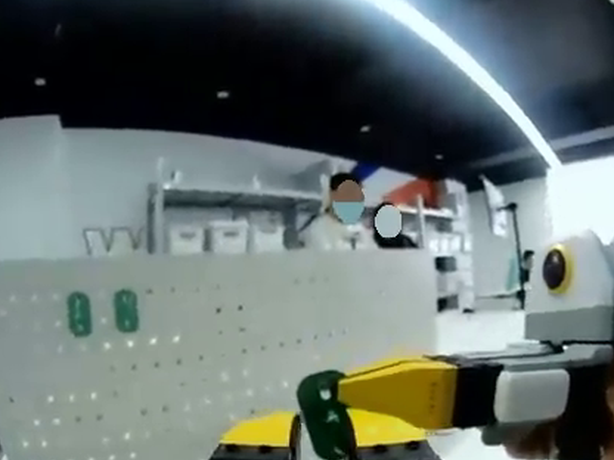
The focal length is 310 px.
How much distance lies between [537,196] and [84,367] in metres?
5.93

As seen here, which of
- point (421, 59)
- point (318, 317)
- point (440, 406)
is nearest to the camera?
point (440, 406)

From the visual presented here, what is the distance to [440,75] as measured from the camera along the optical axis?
2592 millimetres

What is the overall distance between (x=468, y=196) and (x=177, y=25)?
5.12 meters

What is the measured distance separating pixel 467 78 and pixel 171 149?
2987 mm

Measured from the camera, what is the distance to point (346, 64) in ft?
7.93

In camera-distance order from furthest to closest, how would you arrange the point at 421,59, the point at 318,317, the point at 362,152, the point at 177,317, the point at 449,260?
the point at 449,260 → the point at 362,152 → the point at 421,59 → the point at 318,317 → the point at 177,317

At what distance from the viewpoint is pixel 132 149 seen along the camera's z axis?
2539 mm

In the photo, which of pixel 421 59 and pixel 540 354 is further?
pixel 421 59

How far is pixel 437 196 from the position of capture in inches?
191.21

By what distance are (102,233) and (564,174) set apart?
253.05 inches

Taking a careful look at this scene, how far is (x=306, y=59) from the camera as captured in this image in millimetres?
2316

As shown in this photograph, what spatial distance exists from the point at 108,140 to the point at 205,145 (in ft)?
3.24

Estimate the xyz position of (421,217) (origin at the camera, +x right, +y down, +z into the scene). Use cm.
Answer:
(142.9, -17.8, 375.8)

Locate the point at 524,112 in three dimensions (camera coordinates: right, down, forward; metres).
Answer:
(2.377, -1.387, 2.700)

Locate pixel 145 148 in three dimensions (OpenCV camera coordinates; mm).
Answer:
(-1513, -803, 2612)

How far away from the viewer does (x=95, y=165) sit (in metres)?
2.32

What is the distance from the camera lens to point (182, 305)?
30.8cm

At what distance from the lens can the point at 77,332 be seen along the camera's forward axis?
0.24 m

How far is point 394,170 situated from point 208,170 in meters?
2.67

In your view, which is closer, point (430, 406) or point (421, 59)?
point (430, 406)

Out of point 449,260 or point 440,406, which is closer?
point 440,406

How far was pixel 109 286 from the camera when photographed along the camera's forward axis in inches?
10.52
